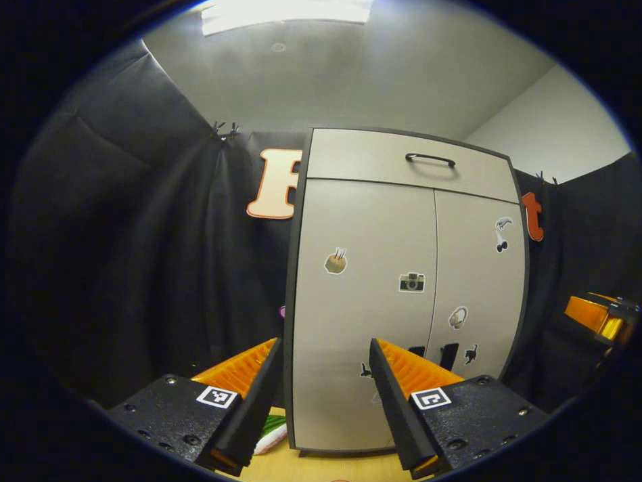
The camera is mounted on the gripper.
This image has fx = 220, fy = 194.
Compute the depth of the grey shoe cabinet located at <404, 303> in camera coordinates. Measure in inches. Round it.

The grey shoe cabinet located at <404, 303> sits about 13 inches away.

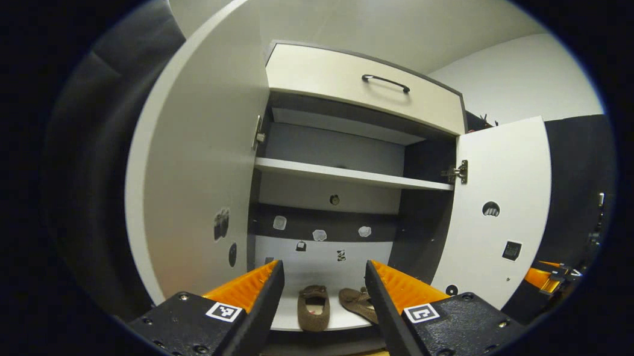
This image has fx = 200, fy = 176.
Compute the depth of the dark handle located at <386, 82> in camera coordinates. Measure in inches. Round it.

The dark handle located at <386, 82> sits about 13 inches away.

